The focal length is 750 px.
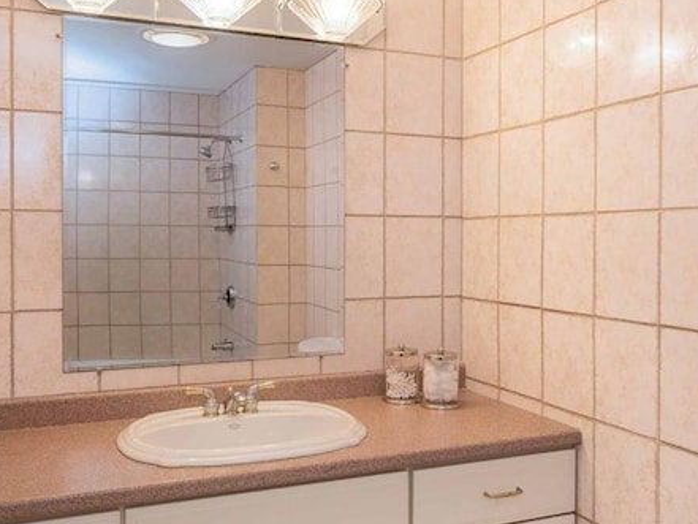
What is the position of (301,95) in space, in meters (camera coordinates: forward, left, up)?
(1.98, 0.12, 0.43)

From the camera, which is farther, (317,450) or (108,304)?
(108,304)

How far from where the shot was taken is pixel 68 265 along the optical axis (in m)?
1.79

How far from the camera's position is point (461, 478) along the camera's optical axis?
155cm

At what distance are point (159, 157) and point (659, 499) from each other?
137 centimetres

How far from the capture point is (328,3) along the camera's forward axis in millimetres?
1935

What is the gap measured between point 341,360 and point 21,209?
86cm

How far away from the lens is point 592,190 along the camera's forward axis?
1.60 meters

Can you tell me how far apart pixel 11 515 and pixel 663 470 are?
117 cm

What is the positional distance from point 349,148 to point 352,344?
529mm

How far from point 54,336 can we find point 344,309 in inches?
28.0

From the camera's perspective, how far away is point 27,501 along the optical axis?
125 centimetres

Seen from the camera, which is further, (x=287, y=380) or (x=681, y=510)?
(x=287, y=380)

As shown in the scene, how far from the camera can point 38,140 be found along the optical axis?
5.77ft

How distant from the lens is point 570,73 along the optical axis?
5.46ft

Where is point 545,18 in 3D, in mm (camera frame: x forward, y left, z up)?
(1755, -465, 577)

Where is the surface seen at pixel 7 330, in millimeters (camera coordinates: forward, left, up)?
(1740, 769, -155)

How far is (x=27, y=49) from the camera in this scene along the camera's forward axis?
1.75m

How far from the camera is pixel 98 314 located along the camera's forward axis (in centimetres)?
181

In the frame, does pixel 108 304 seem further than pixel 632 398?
Yes

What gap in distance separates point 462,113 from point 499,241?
0.41 meters
